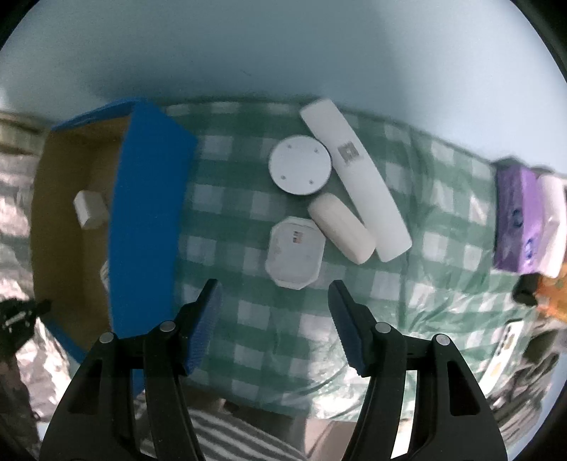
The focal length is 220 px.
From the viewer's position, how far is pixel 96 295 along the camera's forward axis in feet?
0.89

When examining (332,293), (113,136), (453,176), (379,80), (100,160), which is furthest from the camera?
(100,160)

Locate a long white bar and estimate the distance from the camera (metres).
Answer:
(354, 160), 0.201 metres

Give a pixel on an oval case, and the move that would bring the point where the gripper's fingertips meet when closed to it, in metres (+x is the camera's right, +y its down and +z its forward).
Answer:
[340, 229], offset (0.057, -0.038, 0.057)

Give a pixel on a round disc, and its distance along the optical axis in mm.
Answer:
[300,165], 193 mm

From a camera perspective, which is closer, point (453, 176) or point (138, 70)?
point (138, 70)

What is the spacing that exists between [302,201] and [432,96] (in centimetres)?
17.3

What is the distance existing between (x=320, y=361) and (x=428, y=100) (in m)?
0.30

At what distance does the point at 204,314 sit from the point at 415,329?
0.24 m

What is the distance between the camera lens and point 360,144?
201mm

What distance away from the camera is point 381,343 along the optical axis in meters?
0.07

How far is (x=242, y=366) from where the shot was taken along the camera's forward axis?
9.31 inches

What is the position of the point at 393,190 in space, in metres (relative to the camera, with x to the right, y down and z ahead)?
(0.127, -0.043, 0.206)

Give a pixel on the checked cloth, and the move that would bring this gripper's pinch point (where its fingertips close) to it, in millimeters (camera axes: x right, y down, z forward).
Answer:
(248, 319), offset (-30, 64, 104)

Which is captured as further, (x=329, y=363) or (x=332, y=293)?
(x=329, y=363)

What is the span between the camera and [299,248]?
20.3 cm

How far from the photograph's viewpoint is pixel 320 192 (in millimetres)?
219

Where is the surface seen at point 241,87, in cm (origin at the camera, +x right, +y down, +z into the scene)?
(-3.6, -16.0, 20.8)

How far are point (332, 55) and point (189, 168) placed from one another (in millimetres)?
193

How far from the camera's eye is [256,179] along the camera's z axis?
22.8 centimetres

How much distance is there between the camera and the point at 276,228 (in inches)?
8.13
